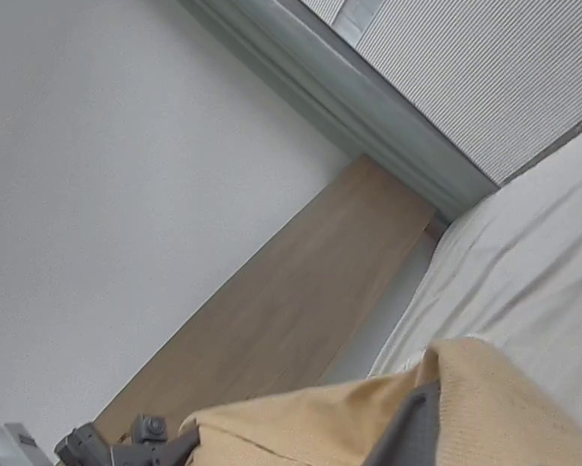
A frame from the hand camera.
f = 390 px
please estimate depth for the spot at column 328, row 113
Answer in metres. -> 1.52
Estimate the distance between the camera and the spot at column 96, row 66. Answer in metres. -> 1.48
What's the length of the vector from the spot at column 185, row 317 to the spot at column 220, row 280? Answer in metres. -> 0.15
Camera-to-spot at column 419, row 249 range? Answer in metres. -> 1.50
